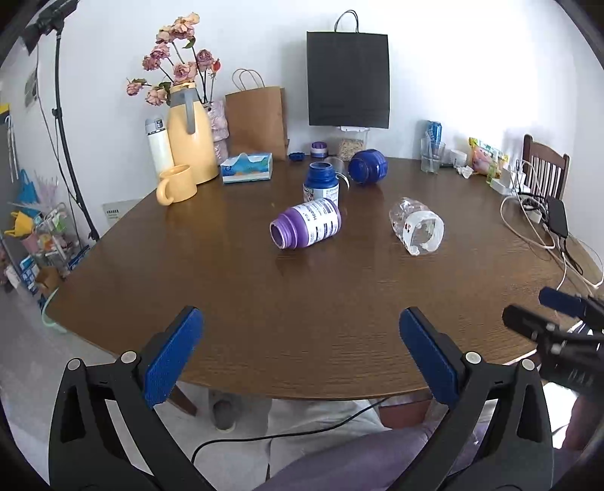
Input: For this image, determine the depth of the spot at column 352, row 66. [centimeters] Reply in plain English.
Output: That's 53.4 cm.
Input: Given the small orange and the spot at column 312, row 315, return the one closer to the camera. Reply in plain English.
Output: This image doesn't seem to have a small orange in it.
Input: Where in the image can you see a tissue box?
Output: column 247, row 168
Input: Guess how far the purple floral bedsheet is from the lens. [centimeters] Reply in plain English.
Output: I don't see the purple floral bedsheet anywhere in the frame.
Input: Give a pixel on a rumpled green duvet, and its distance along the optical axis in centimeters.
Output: I can't tell, because I don't see any rumpled green duvet.
Input: Between the blue jar seen at column 368, row 166 and the spot at column 140, row 310, how far is it in centimeters? Reply in plain English.
Output: Best guess: 52.9 cm.
